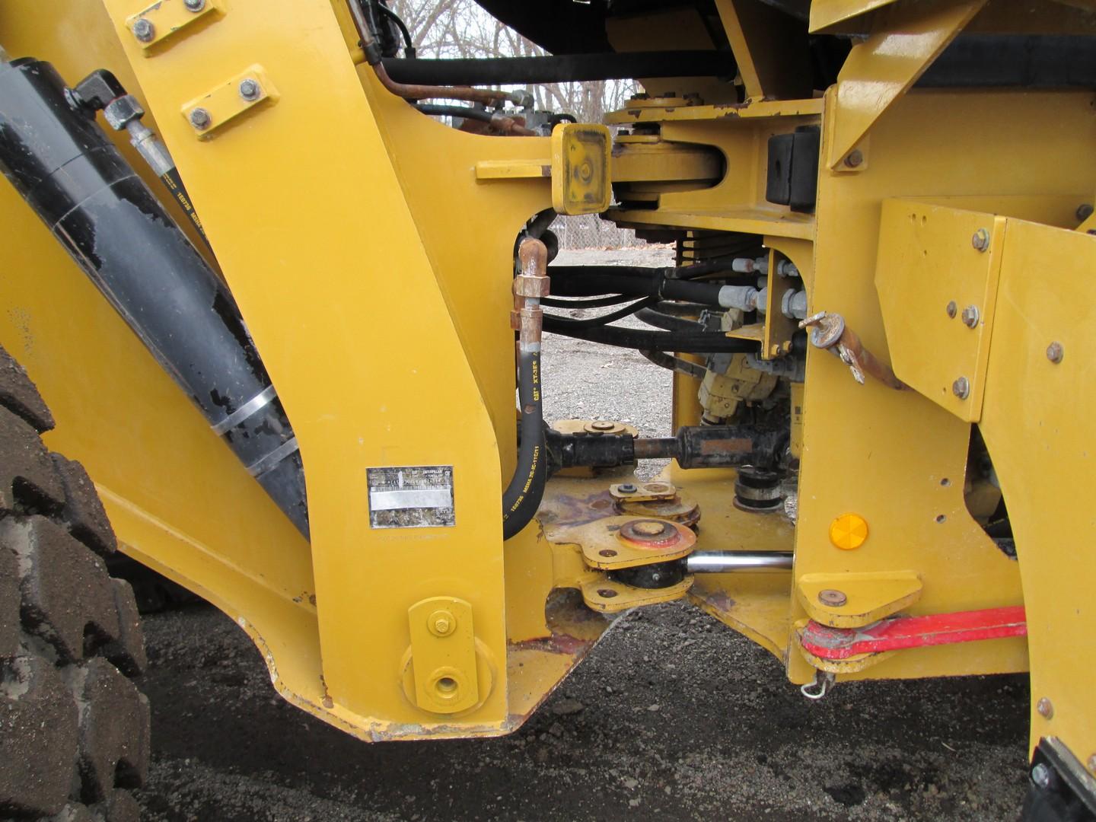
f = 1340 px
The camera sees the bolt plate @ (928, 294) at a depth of 207.7 cm.
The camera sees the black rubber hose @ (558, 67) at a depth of 281.8 cm.
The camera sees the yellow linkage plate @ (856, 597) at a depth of 238.3 cm.
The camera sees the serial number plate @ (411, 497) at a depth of 225.4 cm.
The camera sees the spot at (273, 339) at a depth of 216.3 cm.
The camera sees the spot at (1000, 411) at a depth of 192.0 cm.
